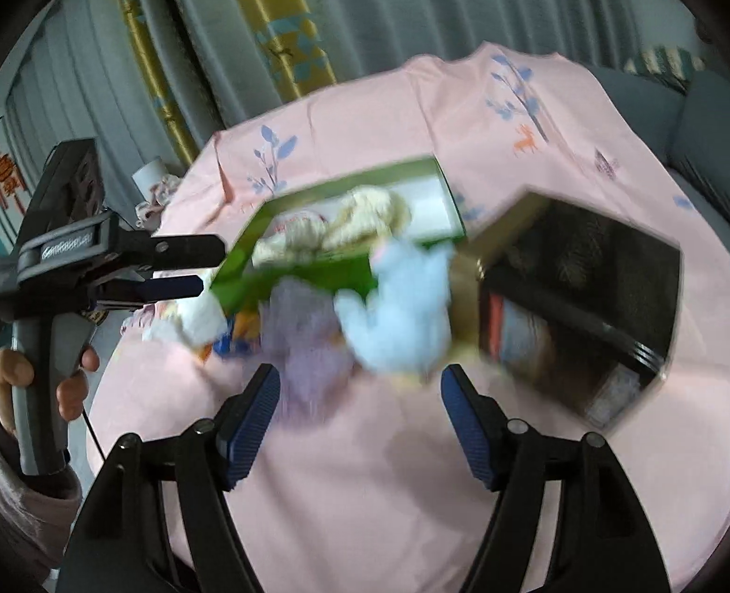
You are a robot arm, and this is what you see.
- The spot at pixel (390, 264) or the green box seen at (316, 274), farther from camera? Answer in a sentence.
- The green box seen at (316, 274) is the farther one.
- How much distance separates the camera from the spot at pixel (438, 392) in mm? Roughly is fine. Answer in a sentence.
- I'd say 203 millimeters.
